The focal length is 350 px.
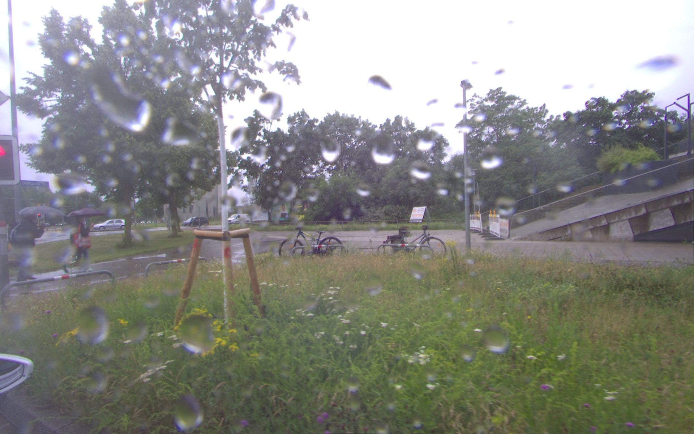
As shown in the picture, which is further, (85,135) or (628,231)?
(85,135)

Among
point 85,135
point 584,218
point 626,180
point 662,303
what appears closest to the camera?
point 662,303

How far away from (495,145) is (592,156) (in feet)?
33.7

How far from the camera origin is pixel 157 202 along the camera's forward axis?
2716 centimetres

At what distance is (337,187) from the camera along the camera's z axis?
1620 inches

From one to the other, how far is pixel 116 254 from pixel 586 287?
50.1ft

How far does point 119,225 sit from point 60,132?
40.7m

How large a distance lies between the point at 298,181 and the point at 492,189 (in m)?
27.5

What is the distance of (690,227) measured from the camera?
39.9ft

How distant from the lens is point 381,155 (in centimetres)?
5235

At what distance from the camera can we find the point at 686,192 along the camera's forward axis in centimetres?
1215

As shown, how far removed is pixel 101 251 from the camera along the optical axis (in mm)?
15828

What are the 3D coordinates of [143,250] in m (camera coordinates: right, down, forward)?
(-8.76, 1.09, 15.24)

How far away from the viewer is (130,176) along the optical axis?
61.1 feet

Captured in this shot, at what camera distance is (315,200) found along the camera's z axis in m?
42.9

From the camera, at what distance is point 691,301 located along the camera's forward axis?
4205 mm

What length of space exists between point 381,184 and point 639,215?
34.1 metres

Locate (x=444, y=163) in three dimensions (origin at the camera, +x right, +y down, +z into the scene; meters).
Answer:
(12.96, -7.73, 47.43)

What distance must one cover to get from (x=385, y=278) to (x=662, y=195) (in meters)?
12.8

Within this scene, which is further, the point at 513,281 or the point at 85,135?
the point at 85,135

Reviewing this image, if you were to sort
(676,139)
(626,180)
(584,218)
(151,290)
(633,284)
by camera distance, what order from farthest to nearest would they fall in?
(676,139) → (626,180) → (584,218) → (151,290) → (633,284)

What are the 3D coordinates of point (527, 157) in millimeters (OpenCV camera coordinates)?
(19766, -7020, 38920)

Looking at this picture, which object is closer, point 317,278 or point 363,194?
point 317,278
